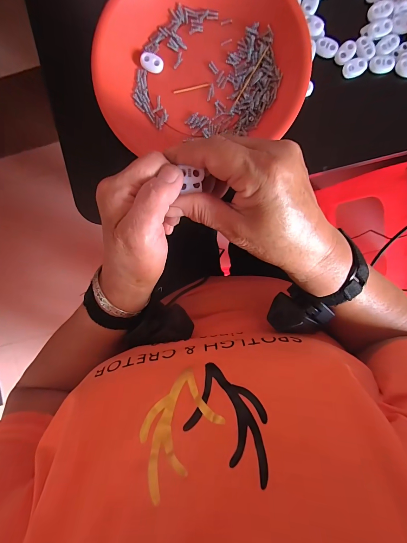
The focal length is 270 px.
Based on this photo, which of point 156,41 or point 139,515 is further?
point 156,41

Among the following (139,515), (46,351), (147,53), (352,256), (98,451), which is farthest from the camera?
(46,351)

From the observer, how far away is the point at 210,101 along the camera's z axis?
0.879ft

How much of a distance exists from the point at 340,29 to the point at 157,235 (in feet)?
0.900

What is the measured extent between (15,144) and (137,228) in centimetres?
127.6

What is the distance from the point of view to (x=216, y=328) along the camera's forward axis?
0.261 meters

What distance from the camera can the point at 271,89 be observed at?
0.259m

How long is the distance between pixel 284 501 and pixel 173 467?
6.3cm

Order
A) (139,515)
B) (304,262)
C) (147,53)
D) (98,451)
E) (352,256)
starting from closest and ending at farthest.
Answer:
(139,515), (98,451), (304,262), (352,256), (147,53)

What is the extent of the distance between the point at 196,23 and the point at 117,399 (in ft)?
1.134

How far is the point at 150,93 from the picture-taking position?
0.269m

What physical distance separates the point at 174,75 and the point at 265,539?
0.359 meters

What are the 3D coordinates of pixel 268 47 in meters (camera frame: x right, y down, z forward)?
(0.062, -0.213, 0.256)

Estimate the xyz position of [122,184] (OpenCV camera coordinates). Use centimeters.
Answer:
(-5.5, -5.9, 18.3)

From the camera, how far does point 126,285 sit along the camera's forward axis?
0.697ft

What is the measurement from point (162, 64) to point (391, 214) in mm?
546

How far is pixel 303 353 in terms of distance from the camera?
0.202 metres

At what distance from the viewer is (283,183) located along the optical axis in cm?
16.4

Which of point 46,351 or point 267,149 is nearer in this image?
point 267,149

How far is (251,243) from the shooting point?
0.631 feet

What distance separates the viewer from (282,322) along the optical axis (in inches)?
9.27

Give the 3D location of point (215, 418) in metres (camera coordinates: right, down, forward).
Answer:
(0.008, 0.094, 0.172)

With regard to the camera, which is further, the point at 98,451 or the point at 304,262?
the point at 304,262
